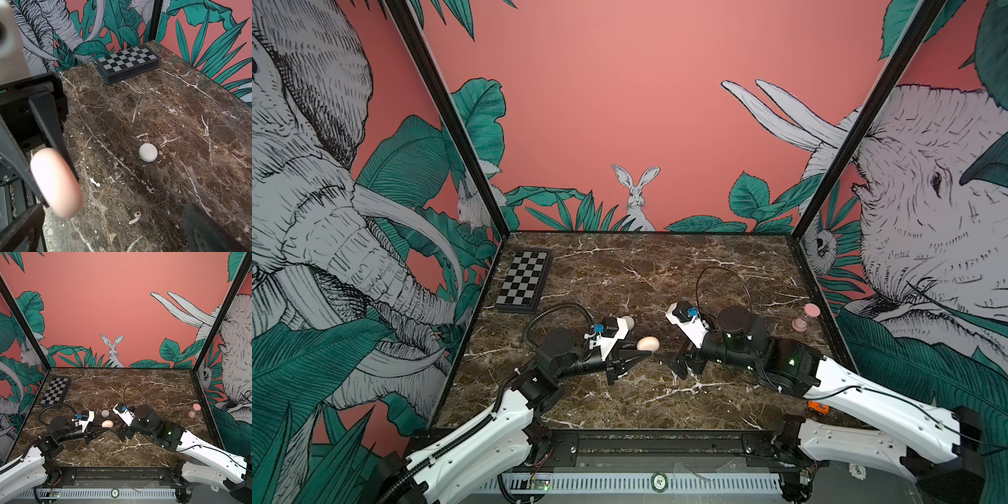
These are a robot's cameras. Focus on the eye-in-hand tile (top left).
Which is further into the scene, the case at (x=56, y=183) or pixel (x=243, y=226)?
I think pixel (x=243, y=226).
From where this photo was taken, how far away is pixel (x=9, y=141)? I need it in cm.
About 9.6cm.
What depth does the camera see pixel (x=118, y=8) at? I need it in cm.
I'd say 61.7cm.
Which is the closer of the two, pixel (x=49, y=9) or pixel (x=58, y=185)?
The nearer one is pixel (x=58, y=185).
